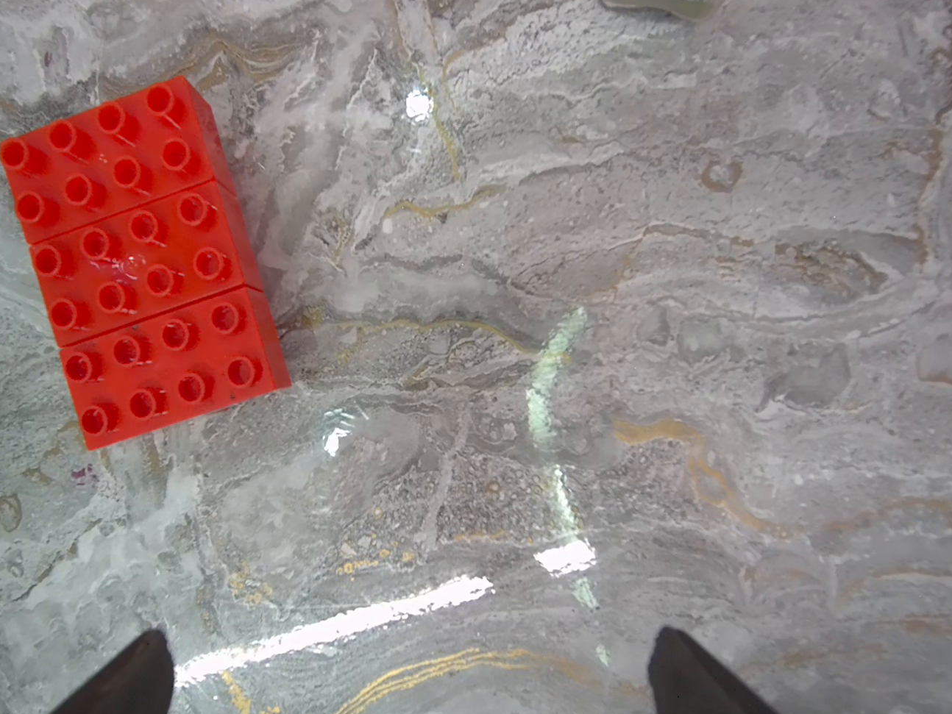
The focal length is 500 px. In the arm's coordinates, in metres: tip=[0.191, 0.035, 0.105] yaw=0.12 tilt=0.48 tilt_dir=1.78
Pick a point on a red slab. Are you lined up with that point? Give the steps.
Red slab: pixel (138, 149)
Spot straight below the gripper: (420, 522)
Gap right in the picture: about -0.089 m
Gap up in the picture: about 0.117 m
Picture right, in the arm's axes = (cos(yaw), sin(yaw)) = (cos(0.12), sin(0.12)) = (0.993, 0.120)
Picture up, in the arm's axes = (-sin(yaw), cos(yaw)) = (-0.120, 0.993)
Move = gap right * picture right + gap up * picture up = -0.089 * (0.993, 0.120) + 0.117 * (-0.120, 0.993) = (-0.102, 0.106) m
Goal = tip + move = (0.191, 0.035) + (-0.102, 0.106) = (0.089, 0.141) m
Distance to move = sqrt((-0.102)^2 + 0.106^2) = 0.147 m
Lined up (within 0.02 m)? 0.147 >= 0.02, so no
